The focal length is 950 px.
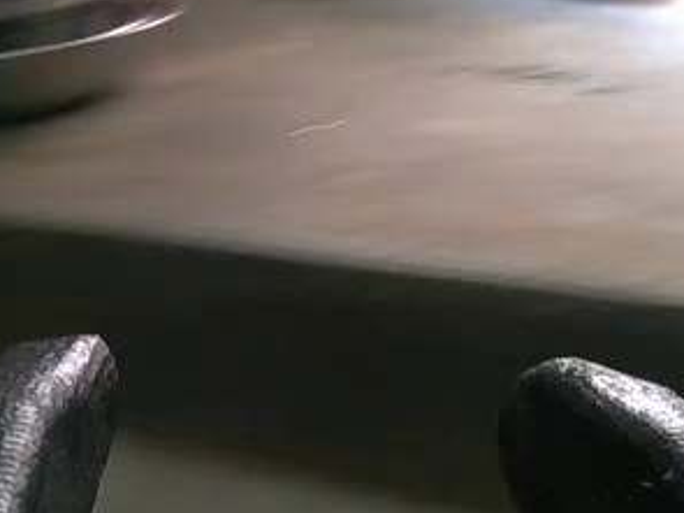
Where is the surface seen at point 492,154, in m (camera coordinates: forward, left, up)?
(0.338, -0.052, 0.035)

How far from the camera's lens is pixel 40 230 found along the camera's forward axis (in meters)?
0.267

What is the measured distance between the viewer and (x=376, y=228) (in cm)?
27.8

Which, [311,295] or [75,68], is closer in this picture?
[311,295]

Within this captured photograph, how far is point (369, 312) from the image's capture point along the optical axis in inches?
9.64

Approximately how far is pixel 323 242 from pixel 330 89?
17.4 cm

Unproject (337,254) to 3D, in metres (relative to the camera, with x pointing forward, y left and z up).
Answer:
(0.259, 0.002, 0.000)

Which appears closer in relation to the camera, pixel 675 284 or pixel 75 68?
pixel 675 284

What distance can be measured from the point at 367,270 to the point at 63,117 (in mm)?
201

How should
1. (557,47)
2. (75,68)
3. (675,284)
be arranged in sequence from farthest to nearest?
(557,47) > (75,68) > (675,284)

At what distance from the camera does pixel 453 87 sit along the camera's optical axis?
0.423 meters

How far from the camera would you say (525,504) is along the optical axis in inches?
3.93

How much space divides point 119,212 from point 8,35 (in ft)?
0.352

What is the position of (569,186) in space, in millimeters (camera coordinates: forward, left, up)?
(306, -70, 21)

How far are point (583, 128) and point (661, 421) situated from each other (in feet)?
0.969

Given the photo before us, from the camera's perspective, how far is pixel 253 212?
0.292 m

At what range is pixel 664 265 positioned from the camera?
0.825 feet

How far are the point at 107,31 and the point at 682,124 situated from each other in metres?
0.230

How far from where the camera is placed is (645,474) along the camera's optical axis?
0.248 ft

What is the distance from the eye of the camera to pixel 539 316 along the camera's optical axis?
235mm

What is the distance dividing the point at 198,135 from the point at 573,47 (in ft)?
0.700

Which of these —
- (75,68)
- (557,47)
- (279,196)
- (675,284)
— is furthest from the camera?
(557,47)
